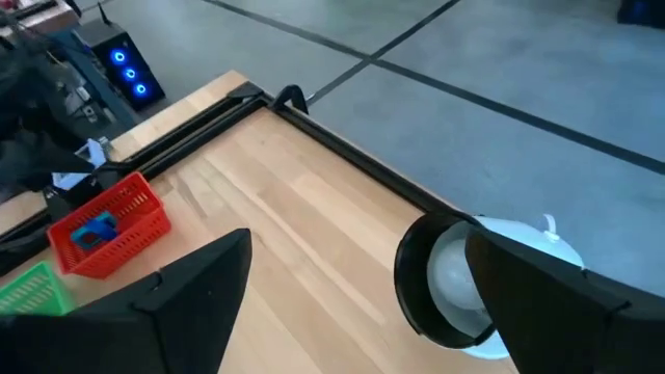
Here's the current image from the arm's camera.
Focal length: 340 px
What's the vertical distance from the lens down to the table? 16 in
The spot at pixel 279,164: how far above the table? 0 in
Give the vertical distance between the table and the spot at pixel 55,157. 8 in
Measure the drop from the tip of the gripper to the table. 13 in
